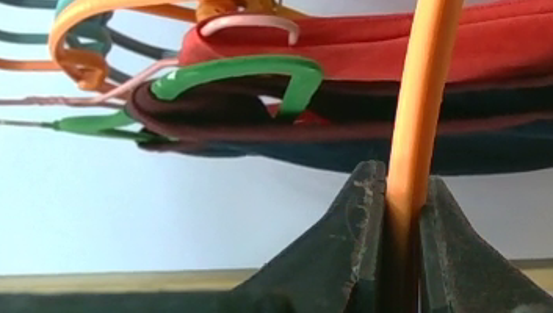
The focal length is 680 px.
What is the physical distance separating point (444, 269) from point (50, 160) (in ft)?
2.277

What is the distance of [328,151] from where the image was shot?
1.189ft

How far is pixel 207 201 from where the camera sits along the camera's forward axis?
2.412 ft

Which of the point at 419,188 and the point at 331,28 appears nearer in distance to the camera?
the point at 419,188

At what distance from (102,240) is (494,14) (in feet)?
1.747

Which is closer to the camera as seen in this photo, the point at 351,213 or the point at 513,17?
the point at 351,213

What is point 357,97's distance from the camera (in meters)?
0.333

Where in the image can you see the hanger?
(445, 0)

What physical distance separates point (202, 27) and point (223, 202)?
0.460 metres

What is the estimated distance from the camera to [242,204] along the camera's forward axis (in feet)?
2.411

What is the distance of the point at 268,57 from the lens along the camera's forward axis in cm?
27.6

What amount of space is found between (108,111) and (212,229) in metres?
0.283

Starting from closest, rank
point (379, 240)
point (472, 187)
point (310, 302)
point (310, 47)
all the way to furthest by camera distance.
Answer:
point (310, 302)
point (379, 240)
point (310, 47)
point (472, 187)

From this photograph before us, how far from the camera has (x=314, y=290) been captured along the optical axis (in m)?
0.084

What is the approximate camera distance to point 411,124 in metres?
0.118

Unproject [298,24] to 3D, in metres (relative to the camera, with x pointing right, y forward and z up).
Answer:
(0.010, 0.287, 0.056)

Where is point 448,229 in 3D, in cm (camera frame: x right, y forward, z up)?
(2.7, 10.3, -1.1)

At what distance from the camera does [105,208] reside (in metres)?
0.736
